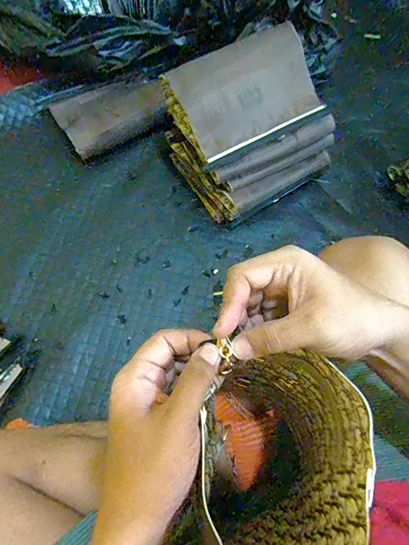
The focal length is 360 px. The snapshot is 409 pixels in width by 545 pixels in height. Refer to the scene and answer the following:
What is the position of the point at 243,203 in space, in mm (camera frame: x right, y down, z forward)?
(71, -126, 651)

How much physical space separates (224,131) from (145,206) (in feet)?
0.73

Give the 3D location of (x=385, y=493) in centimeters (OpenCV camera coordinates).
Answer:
(17.6, 21.6, 34.8)

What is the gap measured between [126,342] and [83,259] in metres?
0.19

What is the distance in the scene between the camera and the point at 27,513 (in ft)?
1.07

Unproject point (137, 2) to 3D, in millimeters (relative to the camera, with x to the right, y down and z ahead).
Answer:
(-148, -602, 794)

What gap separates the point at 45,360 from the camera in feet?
1.89

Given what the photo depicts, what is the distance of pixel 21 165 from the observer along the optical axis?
756mm

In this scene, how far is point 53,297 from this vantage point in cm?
63.2

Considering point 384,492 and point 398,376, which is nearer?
point 398,376

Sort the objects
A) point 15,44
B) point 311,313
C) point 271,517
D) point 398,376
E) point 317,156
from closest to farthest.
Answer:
point 311,313
point 398,376
point 271,517
point 317,156
point 15,44

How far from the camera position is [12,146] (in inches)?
30.79

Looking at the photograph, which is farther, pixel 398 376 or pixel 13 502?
pixel 13 502

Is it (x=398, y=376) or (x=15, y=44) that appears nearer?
(x=398, y=376)

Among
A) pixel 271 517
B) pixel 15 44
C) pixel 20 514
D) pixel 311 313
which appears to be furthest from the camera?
pixel 15 44

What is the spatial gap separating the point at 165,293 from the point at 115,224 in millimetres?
184

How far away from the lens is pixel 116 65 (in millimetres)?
771

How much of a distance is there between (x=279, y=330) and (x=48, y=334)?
479 millimetres

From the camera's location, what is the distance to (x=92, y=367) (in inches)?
22.75

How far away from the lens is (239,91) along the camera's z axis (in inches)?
23.21

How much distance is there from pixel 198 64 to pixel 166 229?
0.29 metres

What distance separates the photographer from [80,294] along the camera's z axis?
0.64m

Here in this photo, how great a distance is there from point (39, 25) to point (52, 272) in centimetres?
51.8
